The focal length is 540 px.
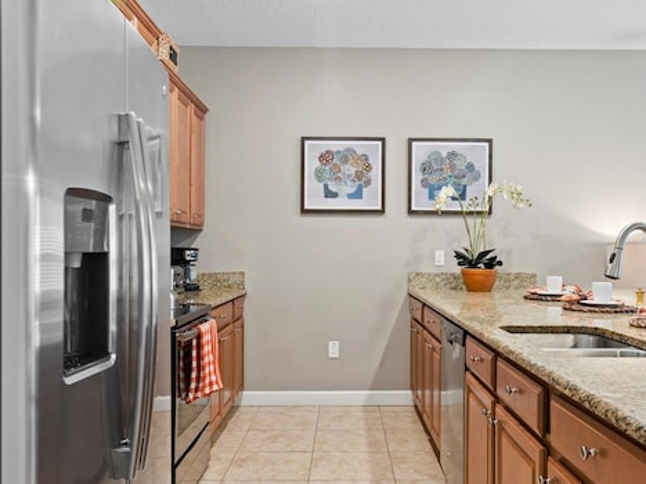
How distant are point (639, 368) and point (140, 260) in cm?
118

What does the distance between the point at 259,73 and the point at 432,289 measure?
208 centimetres

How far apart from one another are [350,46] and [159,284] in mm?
3152

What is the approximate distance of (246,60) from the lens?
4196 millimetres

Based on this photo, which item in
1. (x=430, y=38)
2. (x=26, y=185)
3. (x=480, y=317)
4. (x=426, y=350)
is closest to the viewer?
(x=26, y=185)

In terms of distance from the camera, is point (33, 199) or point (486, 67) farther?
point (486, 67)

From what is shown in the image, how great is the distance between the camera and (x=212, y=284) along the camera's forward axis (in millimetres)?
4107

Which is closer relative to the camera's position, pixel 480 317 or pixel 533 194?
pixel 480 317

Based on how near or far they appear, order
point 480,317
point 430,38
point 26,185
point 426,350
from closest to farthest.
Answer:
1. point 26,185
2. point 480,317
3. point 426,350
4. point 430,38

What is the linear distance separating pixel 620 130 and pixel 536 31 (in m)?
1.06

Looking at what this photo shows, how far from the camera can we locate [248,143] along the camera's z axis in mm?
4169

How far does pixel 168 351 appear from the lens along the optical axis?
156cm

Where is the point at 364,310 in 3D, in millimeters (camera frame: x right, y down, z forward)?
(318, 522, 4119)

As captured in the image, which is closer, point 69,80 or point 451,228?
point 69,80

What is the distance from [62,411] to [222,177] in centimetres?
327

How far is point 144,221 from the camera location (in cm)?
125

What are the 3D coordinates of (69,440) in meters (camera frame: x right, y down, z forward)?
(-0.47, 0.37, 1.03)

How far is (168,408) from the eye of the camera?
1.53 m

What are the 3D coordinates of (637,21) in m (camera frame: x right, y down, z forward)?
(2.10, -1.47, 3.56)

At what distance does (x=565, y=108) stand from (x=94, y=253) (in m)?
3.89

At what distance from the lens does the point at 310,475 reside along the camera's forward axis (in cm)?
279

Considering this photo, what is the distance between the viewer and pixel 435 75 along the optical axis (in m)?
4.15

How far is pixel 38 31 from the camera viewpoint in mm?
935
